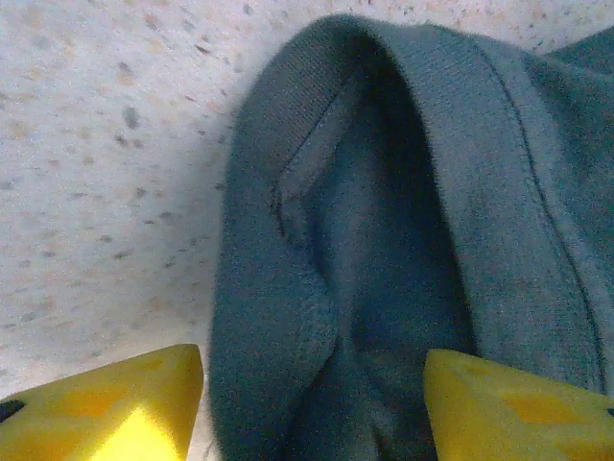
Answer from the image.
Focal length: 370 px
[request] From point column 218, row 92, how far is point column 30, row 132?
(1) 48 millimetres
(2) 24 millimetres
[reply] (1) 48 millimetres
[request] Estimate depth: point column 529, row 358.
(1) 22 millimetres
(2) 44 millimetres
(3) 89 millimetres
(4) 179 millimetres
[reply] (3) 89 millimetres
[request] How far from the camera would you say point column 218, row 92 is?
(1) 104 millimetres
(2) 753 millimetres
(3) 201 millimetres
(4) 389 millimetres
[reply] (1) 104 millimetres
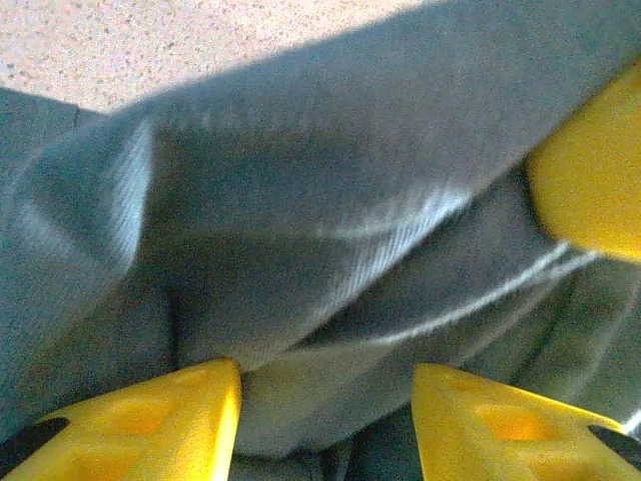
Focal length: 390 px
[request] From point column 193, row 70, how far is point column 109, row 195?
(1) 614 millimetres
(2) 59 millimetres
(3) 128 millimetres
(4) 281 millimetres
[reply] (4) 281 millimetres
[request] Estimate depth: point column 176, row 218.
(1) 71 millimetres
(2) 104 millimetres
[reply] (1) 71 millimetres
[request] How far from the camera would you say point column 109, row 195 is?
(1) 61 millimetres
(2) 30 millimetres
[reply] (1) 61 millimetres
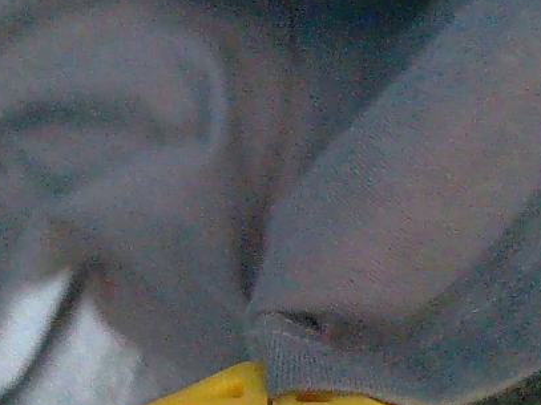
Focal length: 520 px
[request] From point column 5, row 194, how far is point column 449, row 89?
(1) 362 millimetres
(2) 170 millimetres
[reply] (2) 170 millimetres
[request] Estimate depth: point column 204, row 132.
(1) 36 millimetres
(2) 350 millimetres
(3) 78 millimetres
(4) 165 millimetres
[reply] (4) 165 millimetres
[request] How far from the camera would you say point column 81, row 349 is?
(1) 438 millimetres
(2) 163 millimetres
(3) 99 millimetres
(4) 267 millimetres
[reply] (2) 163 millimetres
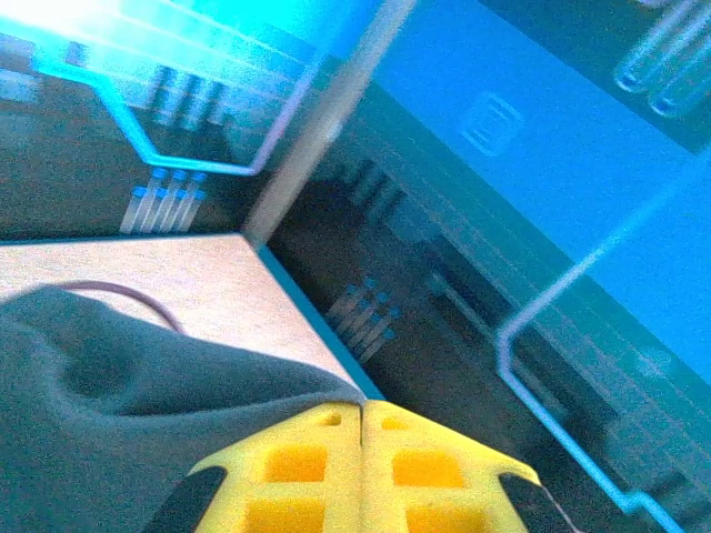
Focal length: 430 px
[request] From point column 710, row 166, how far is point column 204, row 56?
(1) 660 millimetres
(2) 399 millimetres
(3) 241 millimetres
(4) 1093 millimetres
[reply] (1) 660 millimetres
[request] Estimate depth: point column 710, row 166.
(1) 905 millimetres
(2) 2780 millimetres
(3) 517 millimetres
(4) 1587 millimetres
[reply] (3) 517 millimetres
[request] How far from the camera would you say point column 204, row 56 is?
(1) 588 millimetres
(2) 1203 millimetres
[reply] (1) 588 millimetres
